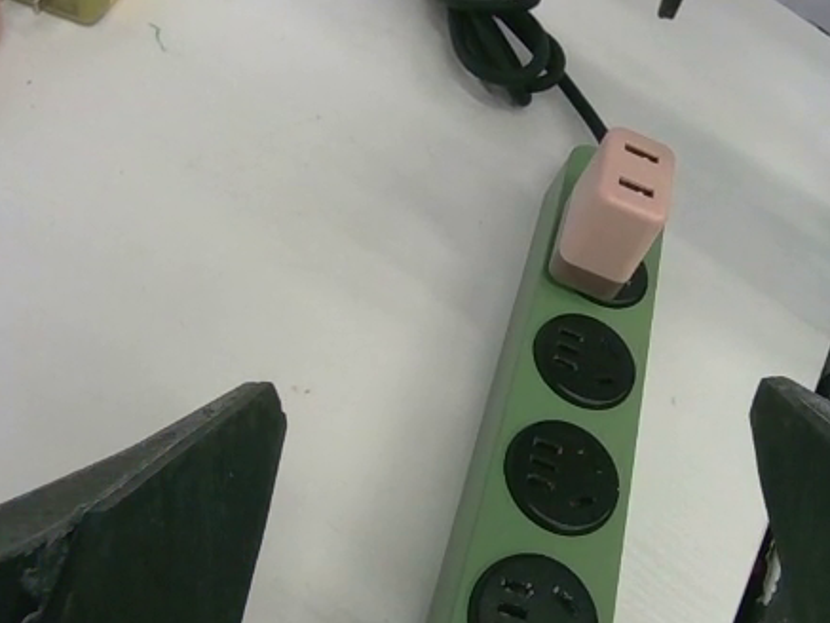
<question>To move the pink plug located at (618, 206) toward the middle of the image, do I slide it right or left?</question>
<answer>left</answer>
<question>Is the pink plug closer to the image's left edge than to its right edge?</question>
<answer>no</answer>
